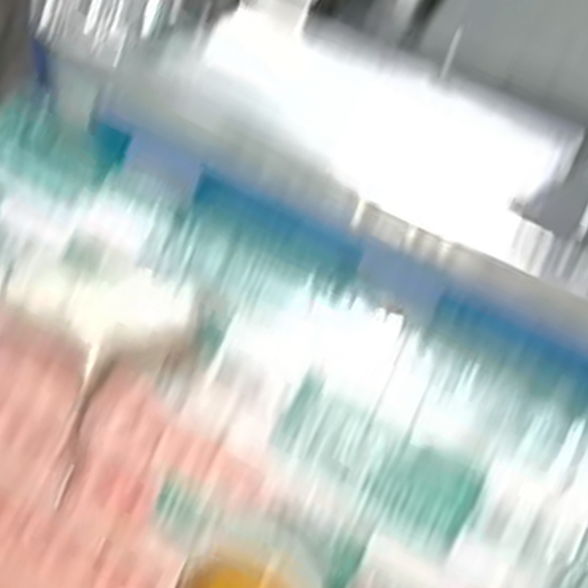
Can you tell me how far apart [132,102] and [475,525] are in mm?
312

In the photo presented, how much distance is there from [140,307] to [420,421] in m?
0.164

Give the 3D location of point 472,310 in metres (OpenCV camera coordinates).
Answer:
(0.099, 0.008, 0.664)

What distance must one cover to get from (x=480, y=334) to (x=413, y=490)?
96 millimetres

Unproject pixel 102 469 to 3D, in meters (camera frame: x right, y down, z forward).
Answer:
(-0.102, 0.093, 0.625)

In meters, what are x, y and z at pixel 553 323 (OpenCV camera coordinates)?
(0.139, 0.015, 0.645)

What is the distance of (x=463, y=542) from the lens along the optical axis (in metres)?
0.620

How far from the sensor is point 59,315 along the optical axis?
63.6 centimetres

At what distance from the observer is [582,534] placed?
0.625 meters

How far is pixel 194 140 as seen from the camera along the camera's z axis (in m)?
0.695

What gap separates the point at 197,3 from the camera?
2.223 ft

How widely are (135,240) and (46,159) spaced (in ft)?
0.256

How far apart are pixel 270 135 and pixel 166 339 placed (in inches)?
5.35

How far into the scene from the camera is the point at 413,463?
0.637 m

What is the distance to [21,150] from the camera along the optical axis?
701mm

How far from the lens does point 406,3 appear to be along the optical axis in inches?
27.80

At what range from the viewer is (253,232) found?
0.692 m

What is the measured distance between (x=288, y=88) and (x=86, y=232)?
0.484 ft
